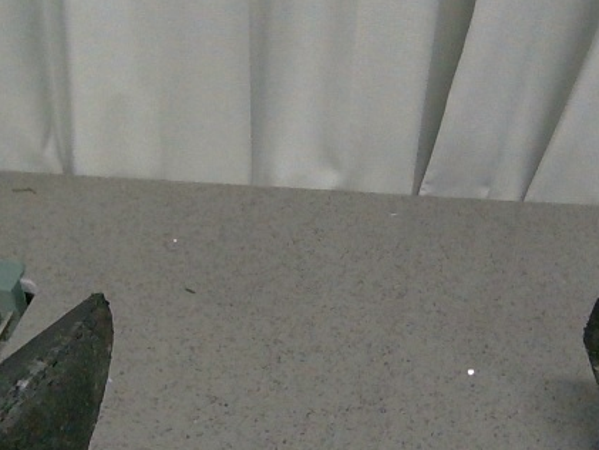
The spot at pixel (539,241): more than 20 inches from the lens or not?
Yes
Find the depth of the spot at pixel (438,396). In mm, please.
Maybe 434 millimetres.
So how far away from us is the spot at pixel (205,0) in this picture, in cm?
Looks like 53.8 centimetres.
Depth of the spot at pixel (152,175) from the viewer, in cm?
Estimated at 65.7 centimetres.
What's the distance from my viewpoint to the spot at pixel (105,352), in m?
About 0.097 metres.
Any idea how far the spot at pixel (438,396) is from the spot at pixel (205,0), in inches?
Roughly 16.1 inches in a straight line.
